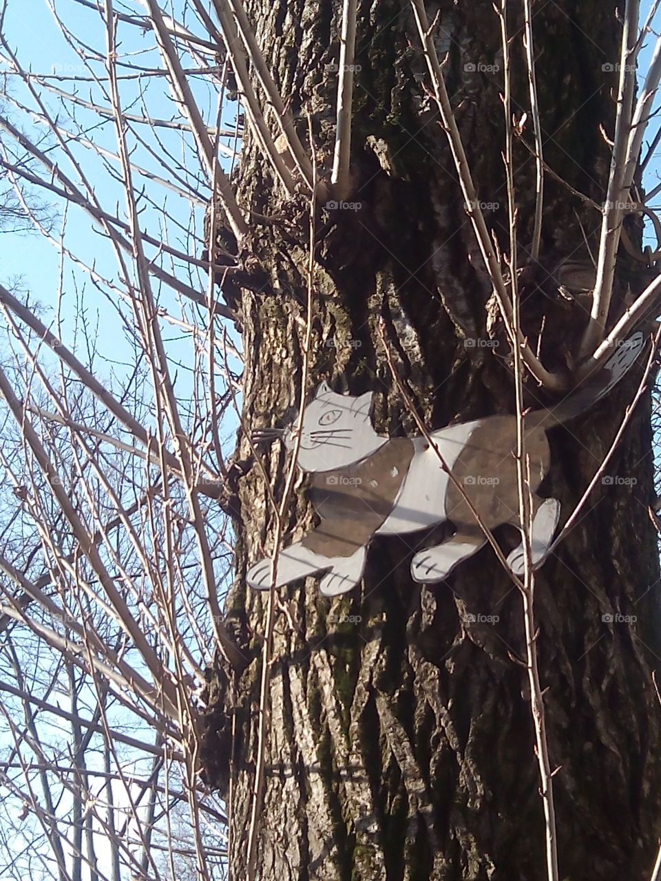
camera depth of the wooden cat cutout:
1.7 m
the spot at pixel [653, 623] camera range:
1.7 m
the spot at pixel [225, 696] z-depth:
1.7 m
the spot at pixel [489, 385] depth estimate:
1.7 m
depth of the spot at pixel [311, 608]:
1.7 m
